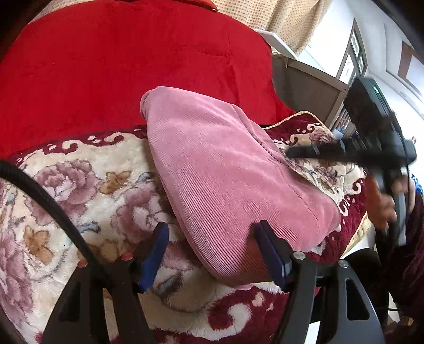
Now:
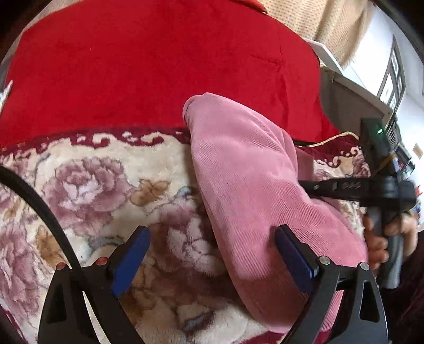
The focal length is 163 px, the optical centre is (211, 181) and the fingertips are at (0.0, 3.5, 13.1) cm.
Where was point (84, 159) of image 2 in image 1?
[57, 164]
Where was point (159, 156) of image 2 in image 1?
[120, 151]
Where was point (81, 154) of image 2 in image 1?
[54, 160]
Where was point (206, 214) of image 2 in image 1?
[164, 192]
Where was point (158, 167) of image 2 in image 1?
[121, 160]
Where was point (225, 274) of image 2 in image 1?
[185, 240]
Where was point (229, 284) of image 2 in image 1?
[191, 250]
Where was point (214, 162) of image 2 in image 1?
[170, 146]
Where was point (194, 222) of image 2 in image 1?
[154, 199]
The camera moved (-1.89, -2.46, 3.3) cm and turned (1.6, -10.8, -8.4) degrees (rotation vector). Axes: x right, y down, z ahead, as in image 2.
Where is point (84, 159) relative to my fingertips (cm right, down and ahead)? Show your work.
Match in image 1: (57, 164)
Lens distortion: too large to triangulate
Estimated depth: about 19.7 cm
Right of the camera: about -20.1 cm
Down from the camera: about -3.6 cm
Offset = (right, down, depth) - fingertips = (-20.1, -3.6, 19.7) - (0.0, 3.5, 13.1) = (-20.1, -7.1, 6.6) cm
Is that point where the fingertips would close? no
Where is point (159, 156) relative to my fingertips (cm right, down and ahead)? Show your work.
Match in image 1: (120, 151)
Lens distortion: too large to triangulate
Estimated depth: about 24.3 cm
Right of the camera: about -8.2 cm
Down from the camera: about -4.0 cm
Offset = (right, down, depth) - fingertips = (-8.2, -4.0, 24.3) - (0.0, 3.5, 13.1) = (-8.2, -7.5, 11.2) cm
Is that point where the fingertips would close? no
